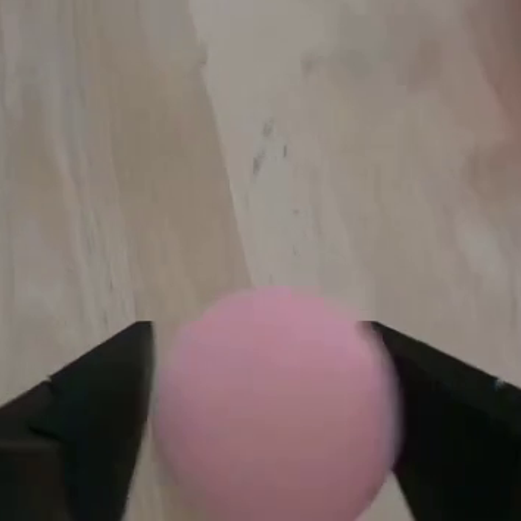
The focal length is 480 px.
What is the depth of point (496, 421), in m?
0.061
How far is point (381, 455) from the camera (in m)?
0.084
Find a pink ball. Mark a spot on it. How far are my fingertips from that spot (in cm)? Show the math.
Where the fingertips would meet: at (255, 339), depth ≈ 10.9 cm
Pink ball: at (275, 412), depth ≈ 8.5 cm
Forward = object depth - fingertip depth = 8.5 - 10.9 = -2.4 cm
Right of the fingertips ≈ 0.1 cm
Down from the fingertips ≈ 0.9 cm
Total distance = sqrt(forward^2 + right^2 + down^2) = sqrt((-2.4)^2 + 0.1^2 + 0.9^2) = 2.6 cm
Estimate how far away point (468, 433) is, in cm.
6.6
